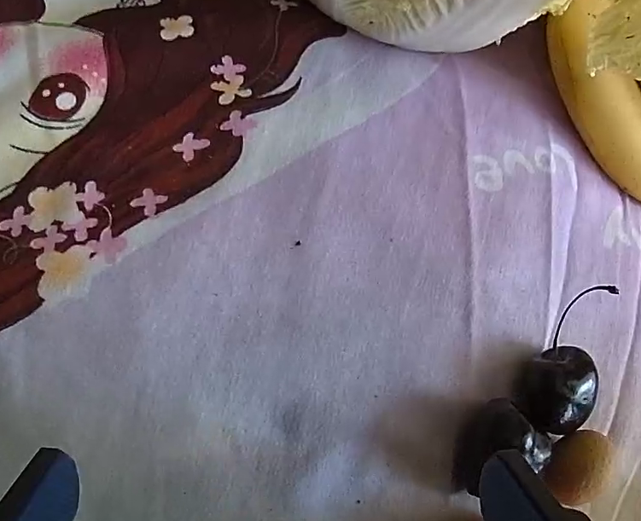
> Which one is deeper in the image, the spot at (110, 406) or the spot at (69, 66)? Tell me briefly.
Probably the spot at (69, 66).
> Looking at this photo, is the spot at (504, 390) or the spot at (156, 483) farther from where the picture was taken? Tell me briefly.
Looks like the spot at (504, 390).
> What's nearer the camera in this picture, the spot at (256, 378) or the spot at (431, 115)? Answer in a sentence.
The spot at (256, 378) is closer.
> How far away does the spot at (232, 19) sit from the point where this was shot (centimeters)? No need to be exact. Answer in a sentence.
I'd estimate 18 cm.
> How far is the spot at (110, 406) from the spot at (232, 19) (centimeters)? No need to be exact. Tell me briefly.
14 cm
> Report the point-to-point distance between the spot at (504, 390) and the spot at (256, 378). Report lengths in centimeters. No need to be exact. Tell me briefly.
8 cm
